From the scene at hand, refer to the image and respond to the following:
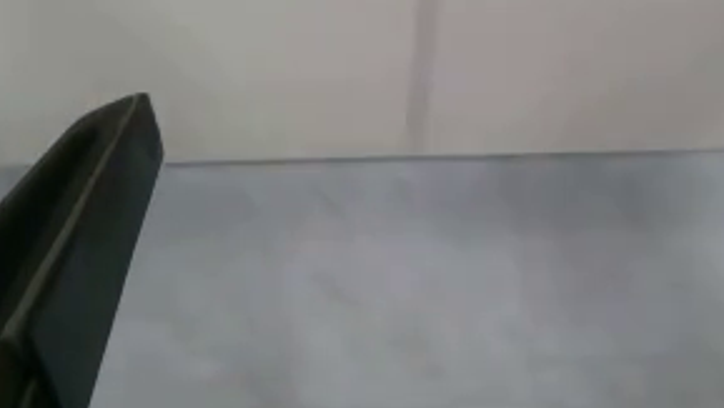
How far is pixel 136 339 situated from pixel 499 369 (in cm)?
33.4

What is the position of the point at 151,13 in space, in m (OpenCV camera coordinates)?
(-0.131, -0.119, 0.506)

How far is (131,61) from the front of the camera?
556 millimetres

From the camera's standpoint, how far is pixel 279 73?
0.572 metres

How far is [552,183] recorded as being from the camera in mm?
812

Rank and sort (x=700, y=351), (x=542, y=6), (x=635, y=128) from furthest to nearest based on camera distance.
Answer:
1. (x=700, y=351)
2. (x=635, y=128)
3. (x=542, y=6)

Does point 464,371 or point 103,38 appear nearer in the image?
point 103,38

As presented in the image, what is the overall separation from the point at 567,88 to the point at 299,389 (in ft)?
1.180

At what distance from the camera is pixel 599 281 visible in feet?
2.580

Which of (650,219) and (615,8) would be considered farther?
(650,219)

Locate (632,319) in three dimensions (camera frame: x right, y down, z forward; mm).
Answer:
(258, 110, 772)

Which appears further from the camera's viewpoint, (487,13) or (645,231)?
(645,231)

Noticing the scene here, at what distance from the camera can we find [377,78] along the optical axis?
1.907ft

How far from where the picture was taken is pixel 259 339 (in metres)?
0.762

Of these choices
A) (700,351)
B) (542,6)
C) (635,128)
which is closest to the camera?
(542,6)

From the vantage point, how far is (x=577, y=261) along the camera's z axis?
31.23 inches

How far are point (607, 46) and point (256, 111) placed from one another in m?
0.262

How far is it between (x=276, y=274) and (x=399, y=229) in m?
0.125

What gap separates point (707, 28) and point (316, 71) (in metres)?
0.266

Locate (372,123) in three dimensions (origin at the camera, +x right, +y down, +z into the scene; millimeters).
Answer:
(8, -64, 645)

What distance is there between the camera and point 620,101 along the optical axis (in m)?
0.611

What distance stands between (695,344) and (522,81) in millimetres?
348

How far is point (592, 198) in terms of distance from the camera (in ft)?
2.655
